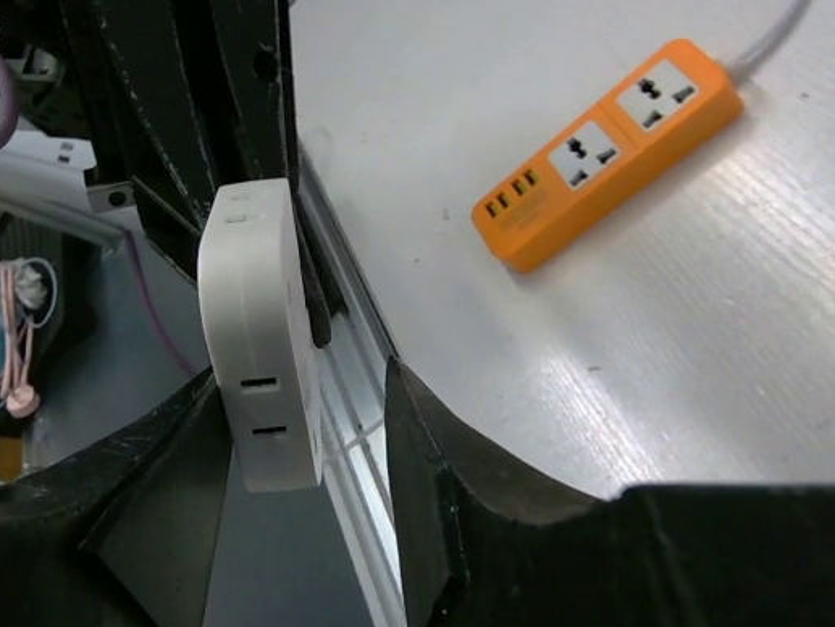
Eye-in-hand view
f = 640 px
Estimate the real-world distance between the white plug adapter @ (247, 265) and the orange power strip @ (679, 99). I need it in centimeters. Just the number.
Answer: 32.2
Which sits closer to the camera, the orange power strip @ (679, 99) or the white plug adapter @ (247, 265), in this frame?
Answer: white plug adapter
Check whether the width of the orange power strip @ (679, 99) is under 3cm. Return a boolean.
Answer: False
